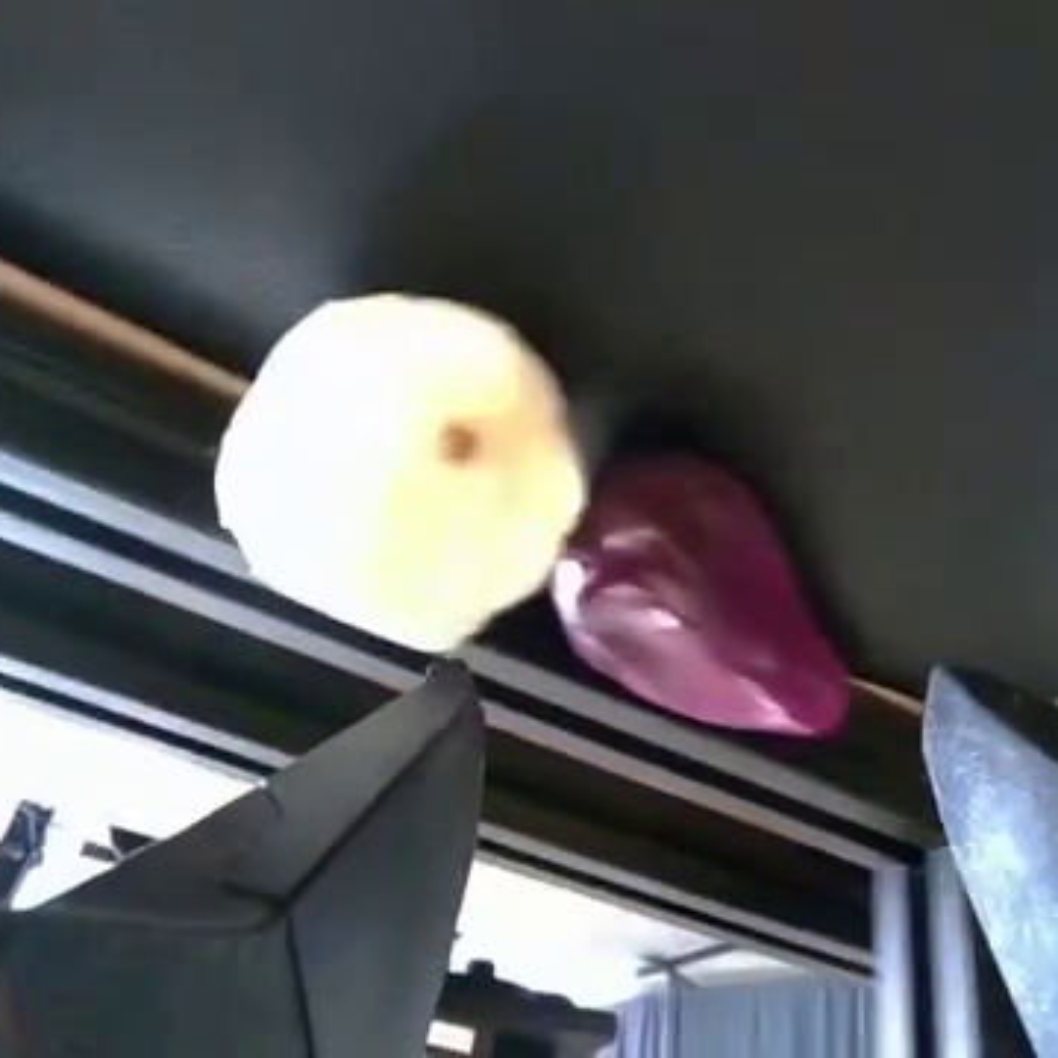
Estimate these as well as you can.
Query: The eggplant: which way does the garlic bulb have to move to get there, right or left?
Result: right
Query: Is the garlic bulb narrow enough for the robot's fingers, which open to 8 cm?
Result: yes
